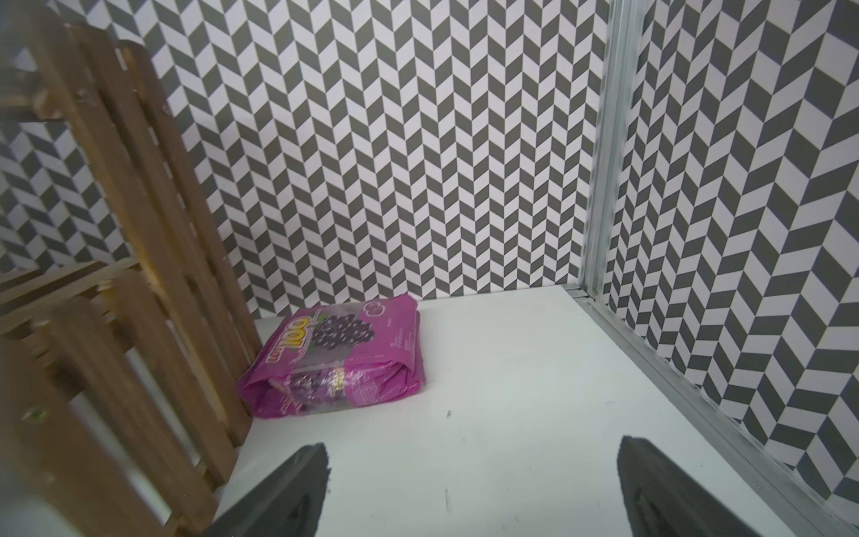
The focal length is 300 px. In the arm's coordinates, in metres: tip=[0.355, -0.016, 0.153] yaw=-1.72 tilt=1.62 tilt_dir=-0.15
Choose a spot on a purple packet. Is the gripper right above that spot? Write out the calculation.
Purple packet: at (339, 363)
Spot straight below the gripper: below the picture
Error right in the picture ~ -0.120 m
Error up in the picture ~ 0.167 m
Picture right, in the arm's axes = (cos(yaw), sin(yaw)) = (cos(-1.72), sin(-1.72)) = (-0.149, -0.989)
Picture up, in the arm's axes = (-sin(yaw), cos(yaw)) = (0.989, -0.149)
Move = error right * picture right + error up * picture up = -0.120 * (-0.149, -0.989) + 0.167 * (0.989, -0.149) = (0.183, 0.094) m
New position = tip + move = (0.355, -0.016) + (0.183, 0.094) = (0.538, 0.078) m
Distance to move = sqrt(0.183**2 + 0.094**2) = 0.206 m
Lined up (within 0.02 m)? 0.206 >= 0.02, so no
